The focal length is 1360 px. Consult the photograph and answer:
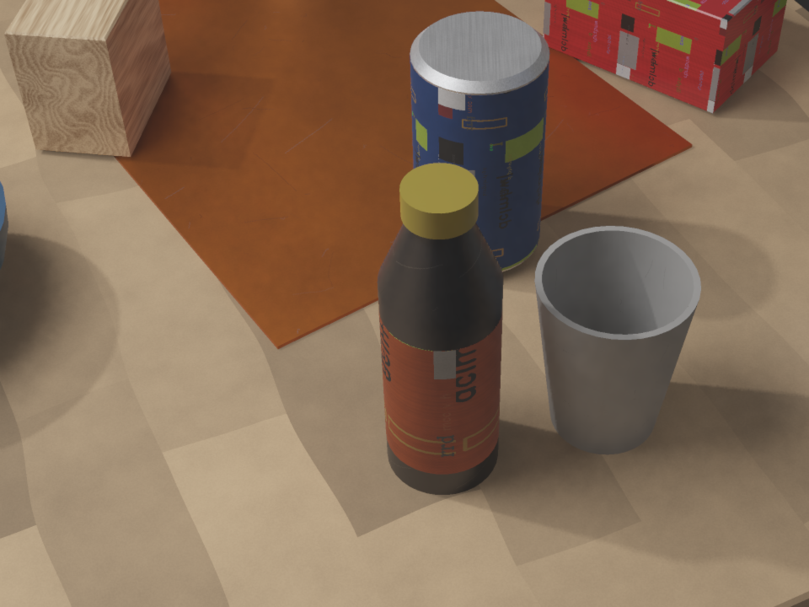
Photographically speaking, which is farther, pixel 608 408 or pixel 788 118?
pixel 788 118

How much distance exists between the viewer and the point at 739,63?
2.619 ft

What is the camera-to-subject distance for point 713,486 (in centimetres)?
60.8

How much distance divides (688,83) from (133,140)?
325 millimetres

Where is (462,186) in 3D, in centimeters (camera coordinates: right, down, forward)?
(2.2, -4.4, 51.7)

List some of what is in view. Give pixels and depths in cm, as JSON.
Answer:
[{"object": "can", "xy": [486, 119], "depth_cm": 63.2}, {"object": "bottle", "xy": [441, 335], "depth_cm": 53.7}]

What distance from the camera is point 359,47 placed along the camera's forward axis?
859 mm

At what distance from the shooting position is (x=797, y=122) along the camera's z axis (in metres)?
0.795

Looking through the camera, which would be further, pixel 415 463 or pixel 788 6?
pixel 788 6

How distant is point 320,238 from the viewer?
0.731 m

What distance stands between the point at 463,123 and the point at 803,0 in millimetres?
1663

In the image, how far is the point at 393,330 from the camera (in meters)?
0.548

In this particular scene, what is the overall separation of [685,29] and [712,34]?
17 millimetres

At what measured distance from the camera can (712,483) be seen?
610mm

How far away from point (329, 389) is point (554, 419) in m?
0.110

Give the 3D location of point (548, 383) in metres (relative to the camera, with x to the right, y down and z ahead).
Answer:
(0.065, 0.036, 0.616)

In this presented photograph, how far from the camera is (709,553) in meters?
0.583

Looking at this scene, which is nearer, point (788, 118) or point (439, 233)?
point (439, 233)
